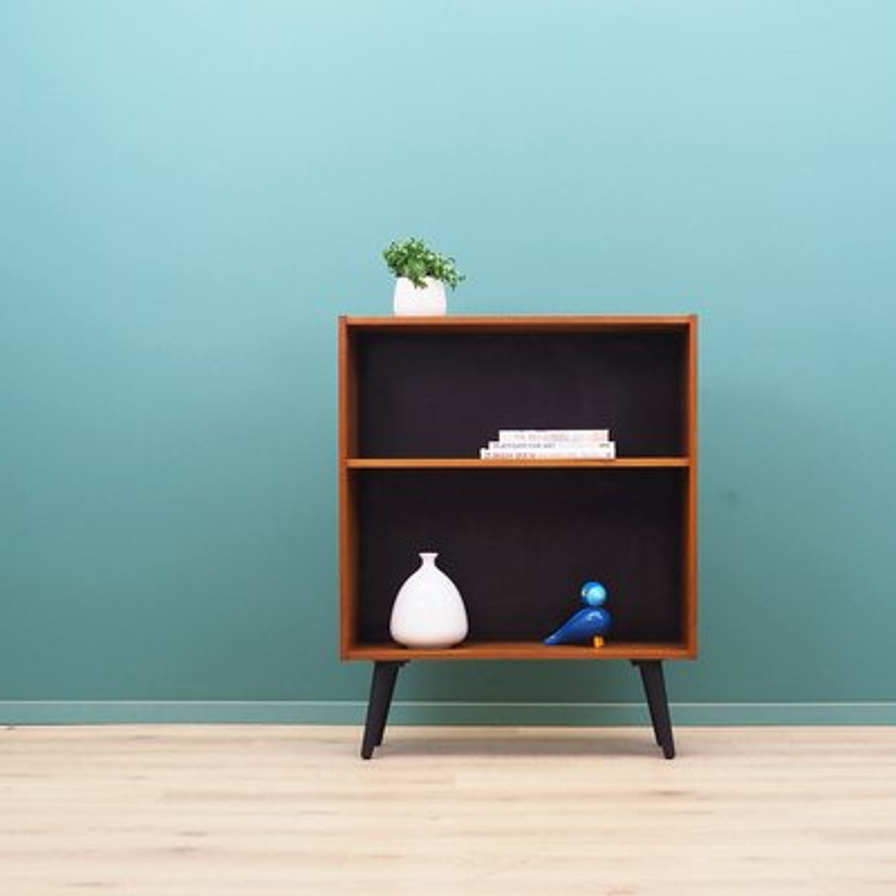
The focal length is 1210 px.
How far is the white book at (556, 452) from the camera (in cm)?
250.6
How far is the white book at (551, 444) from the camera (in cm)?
251.4
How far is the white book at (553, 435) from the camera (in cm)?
252.5
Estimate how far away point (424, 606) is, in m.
2.502
